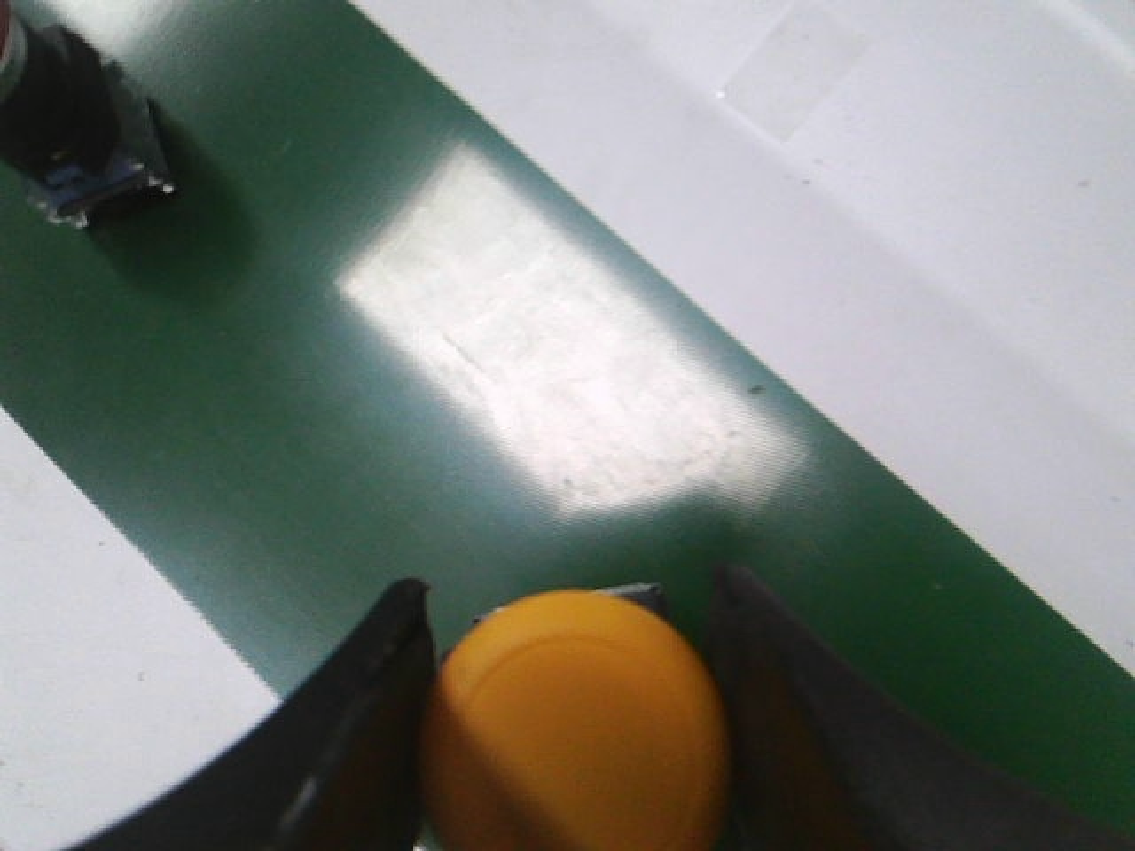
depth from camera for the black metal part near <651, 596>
approximately 7.1 in

